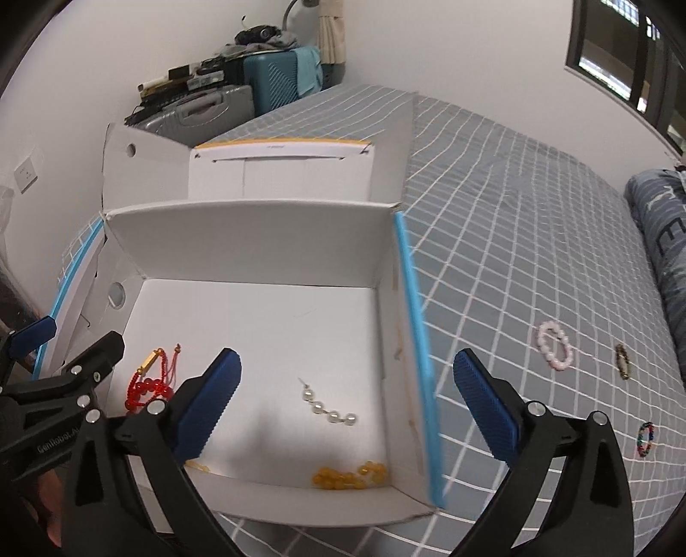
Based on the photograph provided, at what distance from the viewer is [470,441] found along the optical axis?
203 millimetres

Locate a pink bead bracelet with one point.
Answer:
(555, 345)

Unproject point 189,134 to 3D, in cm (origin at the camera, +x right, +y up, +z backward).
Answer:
(-50.5, 45.3, -62.3)

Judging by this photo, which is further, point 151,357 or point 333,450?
point 151,357

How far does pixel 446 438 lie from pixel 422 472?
11.2 cm

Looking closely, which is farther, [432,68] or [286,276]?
[432,68]

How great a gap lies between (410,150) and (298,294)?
19.6 centimetres

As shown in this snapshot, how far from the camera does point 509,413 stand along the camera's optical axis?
0.208 ft

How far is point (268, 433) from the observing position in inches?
8.04

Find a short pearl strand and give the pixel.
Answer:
[334,417]

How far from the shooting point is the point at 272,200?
0.215 metres

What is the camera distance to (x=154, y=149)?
0.911ft

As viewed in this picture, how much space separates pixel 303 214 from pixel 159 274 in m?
0.227

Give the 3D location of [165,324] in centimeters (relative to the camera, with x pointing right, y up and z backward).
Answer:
(-22.2, -5.5, -25.7)

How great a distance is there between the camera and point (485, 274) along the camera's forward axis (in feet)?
1.162

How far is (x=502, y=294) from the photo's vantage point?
329 millimetres

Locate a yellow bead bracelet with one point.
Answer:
(350, 477)

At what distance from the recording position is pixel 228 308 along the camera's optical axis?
0.281m

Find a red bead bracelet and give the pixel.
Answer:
[148,387]

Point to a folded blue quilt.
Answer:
[660,239]

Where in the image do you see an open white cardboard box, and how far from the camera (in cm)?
(257, 248), 25.8 cm

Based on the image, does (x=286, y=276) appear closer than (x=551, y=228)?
Yes

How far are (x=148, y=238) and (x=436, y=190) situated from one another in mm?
512
